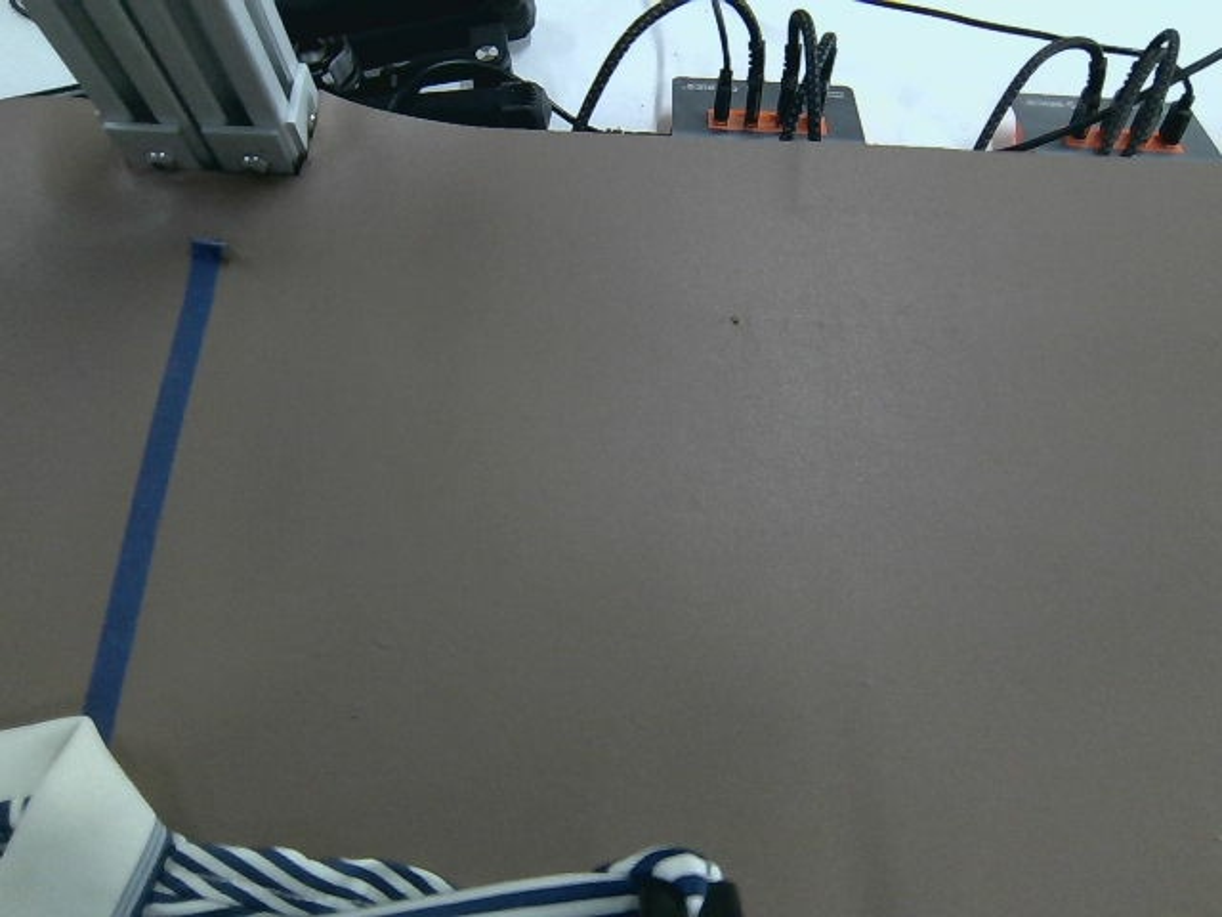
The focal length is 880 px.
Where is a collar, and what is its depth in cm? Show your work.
Location: (86, 845)
Endpoints: (21, 816), (153, 816)
Size in pixels = 153 - 21 = 132 px
Physical size: about 3.4 cm
Depth = focal length * physical size / size in pixels = 880 * 3.4 / 132 = 22.7 cm
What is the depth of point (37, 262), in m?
0.309
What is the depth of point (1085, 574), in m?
0.278
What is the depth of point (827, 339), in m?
0.306
